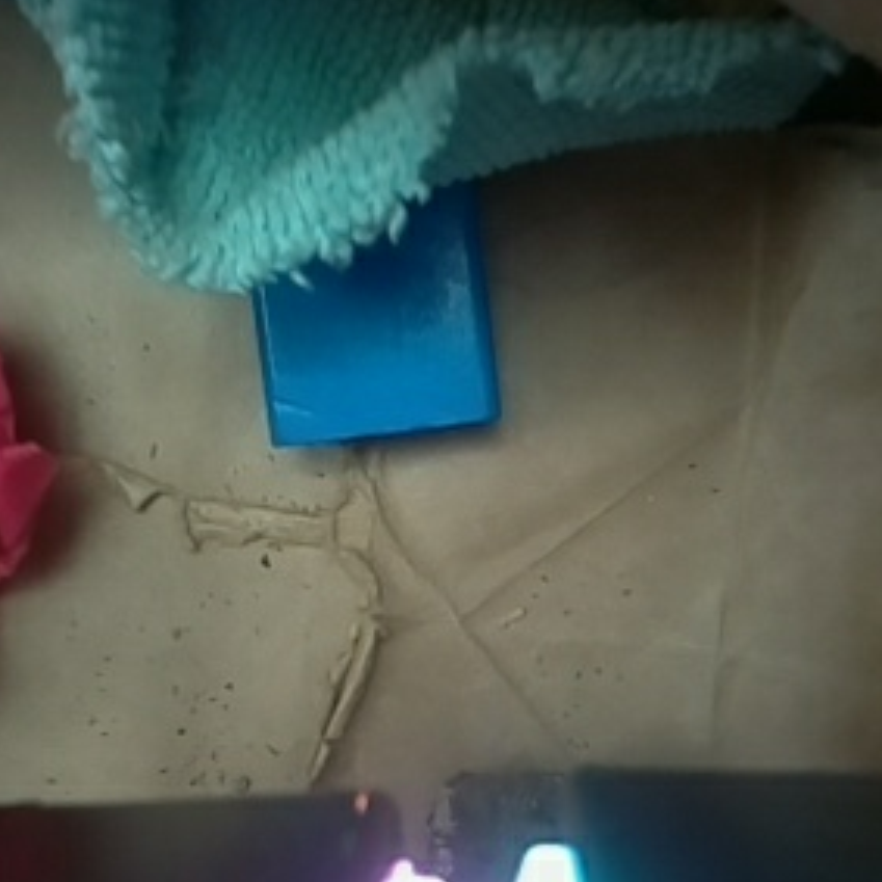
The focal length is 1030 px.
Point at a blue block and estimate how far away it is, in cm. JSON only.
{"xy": [388, 331], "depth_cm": 13.3}
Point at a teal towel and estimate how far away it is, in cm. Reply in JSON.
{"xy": [272, 51], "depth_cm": 11.6}
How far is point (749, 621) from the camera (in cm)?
15.3
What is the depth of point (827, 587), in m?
0.148
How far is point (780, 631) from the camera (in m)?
0.151
